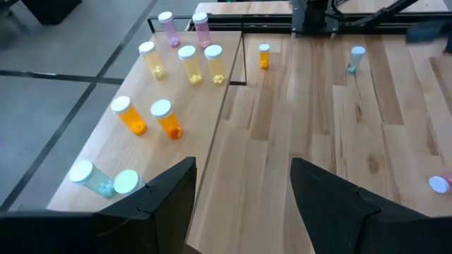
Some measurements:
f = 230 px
farther from the fingertips — the pink bottle at (200, 17) or the white cap at (438, 183)?
(A) the pink bottle (B) the white cap
=> (B)
If the white cap at (438, 183) were picked up and set down at the yellow medicine bottle at (121, 106), which way would it have moved across the image: left or right?
(A) left (B) right
=> (A)
Looking at the frame, which way is the yellow medicine bottle at (121, 106) from the white cap at (438, 183), up or down?
(A) down (B) up
=> (B)
Is the gripper's fingertip position past the yellow medicine bottle at (121, 106) after moving 0.3 metres forward?
(A) Yes (B) No
=> (A)
